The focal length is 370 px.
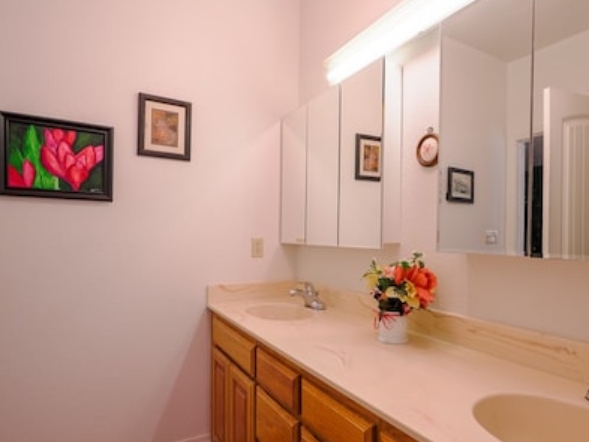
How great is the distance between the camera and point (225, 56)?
6.91 ft

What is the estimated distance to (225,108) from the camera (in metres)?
2.10

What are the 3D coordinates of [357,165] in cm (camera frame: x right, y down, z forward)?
(30, -25, 168)

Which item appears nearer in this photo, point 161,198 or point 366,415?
point 366,415

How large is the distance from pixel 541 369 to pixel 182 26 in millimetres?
2168

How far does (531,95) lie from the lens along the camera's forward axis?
3.29 ft

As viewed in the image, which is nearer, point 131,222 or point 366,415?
point 366,415

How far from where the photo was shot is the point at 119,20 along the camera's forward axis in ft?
6.18

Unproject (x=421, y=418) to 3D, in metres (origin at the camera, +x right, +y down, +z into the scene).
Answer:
(0.26, 0.41, 0.72)

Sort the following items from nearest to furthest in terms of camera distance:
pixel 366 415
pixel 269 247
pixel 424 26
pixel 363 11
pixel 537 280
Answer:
pixel 366 415 → pixel 537 280 → pixel 424 26 → pixel 363 11 → pixel 269 247

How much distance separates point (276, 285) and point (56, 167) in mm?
1221

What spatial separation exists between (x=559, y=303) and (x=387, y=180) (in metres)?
0.79

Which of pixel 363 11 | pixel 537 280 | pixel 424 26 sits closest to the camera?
pixel 537 280

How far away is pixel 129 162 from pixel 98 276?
1.85 ft

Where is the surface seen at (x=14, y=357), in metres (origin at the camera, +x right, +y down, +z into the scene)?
(-1.20, 0.60, 1.66)

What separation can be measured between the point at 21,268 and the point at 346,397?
1.54 metres

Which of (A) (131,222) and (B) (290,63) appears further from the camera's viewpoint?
(B) (290,63)

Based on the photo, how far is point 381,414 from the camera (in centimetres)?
77

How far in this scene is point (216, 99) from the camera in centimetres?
208

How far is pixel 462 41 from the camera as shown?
121 cm

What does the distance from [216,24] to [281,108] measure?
54 cm

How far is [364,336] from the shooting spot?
1.36 m

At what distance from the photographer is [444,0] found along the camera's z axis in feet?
4.20
